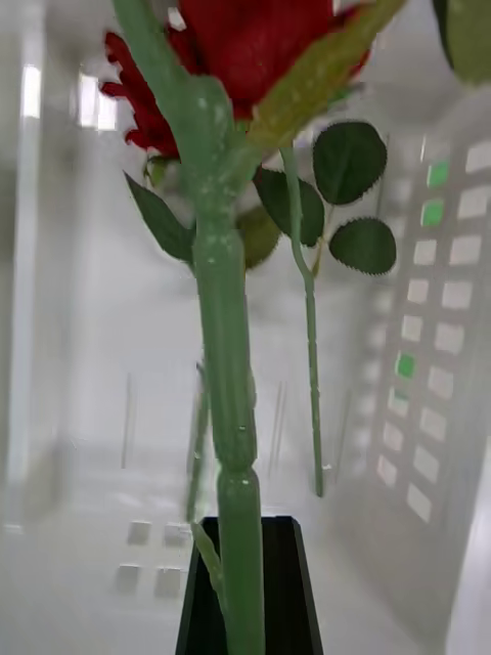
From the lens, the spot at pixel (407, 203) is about 27.1 centimetres away.
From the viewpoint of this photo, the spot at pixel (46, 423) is 27.0 centimetres away.
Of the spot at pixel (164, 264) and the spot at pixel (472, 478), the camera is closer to the spot at pixel (472, 478).
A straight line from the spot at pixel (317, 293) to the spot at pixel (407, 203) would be 8.6 centimetres long.
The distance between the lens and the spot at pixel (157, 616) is 21.9 centimetres.
